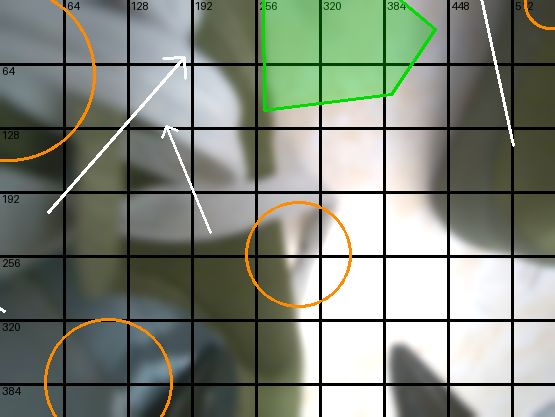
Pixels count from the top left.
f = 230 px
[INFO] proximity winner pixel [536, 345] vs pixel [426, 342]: pixel [426, 342]
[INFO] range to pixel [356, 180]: 11.9 centimetres
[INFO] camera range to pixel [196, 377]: 7.3 centimetres
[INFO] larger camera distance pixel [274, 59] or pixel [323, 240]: pixel [323, 240]
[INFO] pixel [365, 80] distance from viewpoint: 10.7 centimetres
